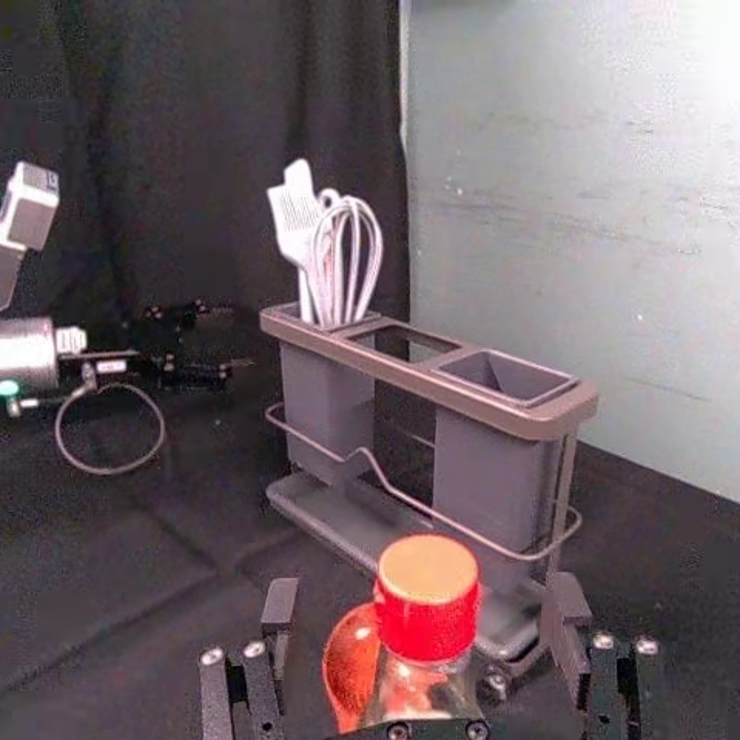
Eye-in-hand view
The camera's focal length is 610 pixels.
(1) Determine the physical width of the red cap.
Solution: Probably around 2.8 centimeters.
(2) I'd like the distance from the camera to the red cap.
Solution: Roughly 15.8 centimeters from the viewpoint.
